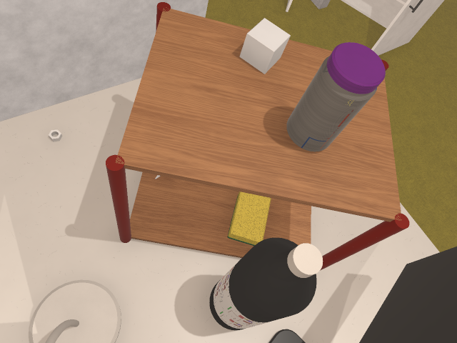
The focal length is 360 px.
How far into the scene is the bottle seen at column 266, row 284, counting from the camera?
The bottle seen at column 266, row 284 sits 14.7 inches from the camera.
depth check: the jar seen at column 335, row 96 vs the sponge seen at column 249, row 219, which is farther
As for the jar seen at column 335, row 96 and the sponge seen at column 249, row 219, the farther away is the sponge.
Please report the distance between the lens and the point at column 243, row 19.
In this image, the depth of the point at column 243, row 19 is roughly 76.0 inches.
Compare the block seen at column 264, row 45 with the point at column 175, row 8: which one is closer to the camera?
Of the block seen at column 264, row 45 and the point at column 175, row 8, the camera is closer to the block seen at column 264, row 45.
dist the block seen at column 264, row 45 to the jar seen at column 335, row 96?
The estimated distance from the jar seen at column 335, row 96 to the block seen at column 264, row 45 is 5.6 inches.
